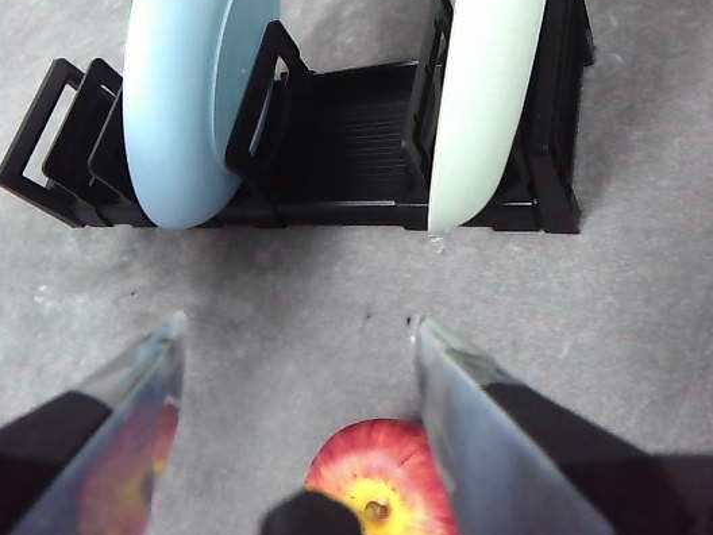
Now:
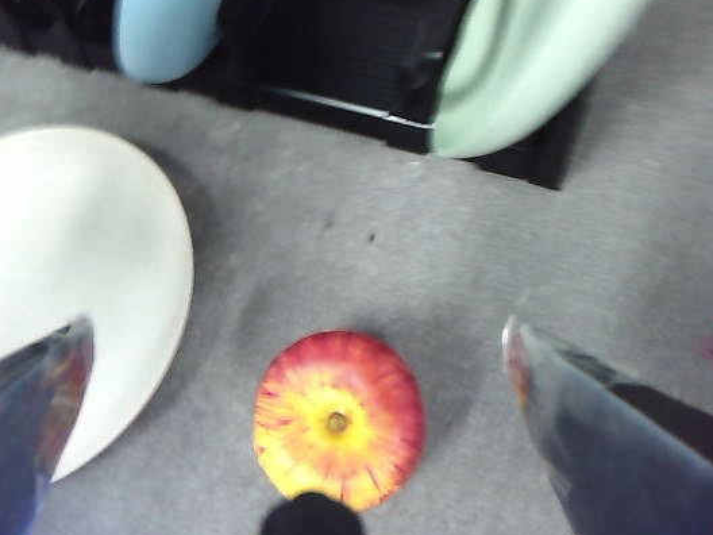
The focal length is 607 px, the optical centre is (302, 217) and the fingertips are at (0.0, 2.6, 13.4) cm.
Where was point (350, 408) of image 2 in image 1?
[385, 495]
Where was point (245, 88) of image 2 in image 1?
[273, 210]
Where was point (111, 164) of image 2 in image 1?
[179, 302]
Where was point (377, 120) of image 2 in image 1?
[389, 209]
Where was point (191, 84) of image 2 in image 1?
[231, 217]
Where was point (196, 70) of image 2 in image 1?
[229, 205]
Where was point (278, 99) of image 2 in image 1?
[302, 212]
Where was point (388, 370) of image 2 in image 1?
[412, 450]
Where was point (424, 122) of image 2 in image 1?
[426, 200]
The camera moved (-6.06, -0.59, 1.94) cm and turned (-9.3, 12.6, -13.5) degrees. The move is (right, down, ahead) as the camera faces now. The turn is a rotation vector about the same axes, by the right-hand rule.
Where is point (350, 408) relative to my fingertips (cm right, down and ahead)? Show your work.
In image 1: (385, 495)
Lens distortion: small
With the camera's turn undone = (385, 495) rotated by (9.3, -12.6, 13.5) degrees = (198, 380)
Shift in x = 198 - 350 = -152 px
Pixels from centre = 198 - 302 = -104 px
Depth = (focal length * move right - pixels from centre * move ahead) / shift = (607 * (-6.06) - (-104) * 1.94) / (-152) = (-3678.42 - (-201.76)) / (-152) = -3476.66 / (-152) = 22.9 cm
Right of the camera = (x - centre x) * depth / focal length = (350 - 302) * 22.9 / 607 = 1.8 cm
Down from the camera = (y - centre y) * depth / focal length = (408 - 217) * 22.9 / 607 = 7.2 cm
From the fingertips = (right, down, depth) - fingertips = (1.8, 7.2, 22.9) - (0.0, 2.6, 13.4) = (1.8, 4.6, 9.5) cm
Would the fingertips close on that exact spot? no
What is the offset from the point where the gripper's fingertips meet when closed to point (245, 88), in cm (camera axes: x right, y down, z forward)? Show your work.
In image 1: (273, 210)
Lens distortion: small
With the camera's turn undone = (273, 210) rotated by (9.3, -12.6, 13.5) degrees = (150, 86)
Shift in x = 150 - 245 = -95 px
Pixels from centre = 150 - 302 = -152 px
Depth = (focal length * move right - pixels from centre * move ahead) / shift = (607 * (-6.06) - (-152) * 1.94) / (-95) = (-3678.42 - (-294.88)) / (-95) = -3383.54 / (-95) = 35.6 cm
Right of the camera = (x - centre x) * depth / focal length = (245 - 302) * 35.6 / 607 = -3.3 cm
Down from the camera = (y - centre y) * depth / focal length = (88 - 217) * 35.6 / 607 = -7.6 cm
From the fingertips = (right, down, depth) - fingertips = (-3.3, -7.6, 35.6) - (0.0, 2.6, 13.4) = (-3.3, -10.2, 22.2) cm
Would the fingertips close on that exact spot? no
